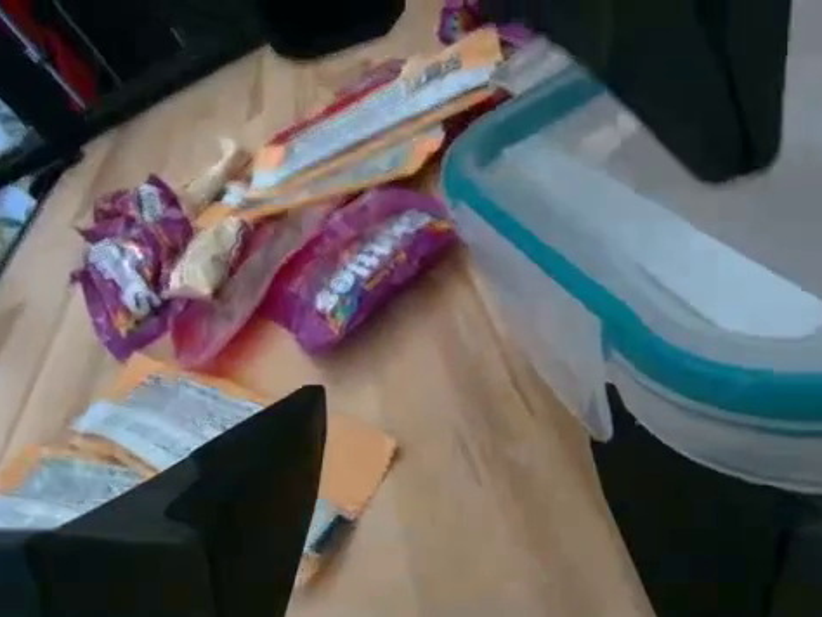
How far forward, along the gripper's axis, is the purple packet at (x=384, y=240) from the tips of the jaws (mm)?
128 millimeters

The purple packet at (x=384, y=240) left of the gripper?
yes

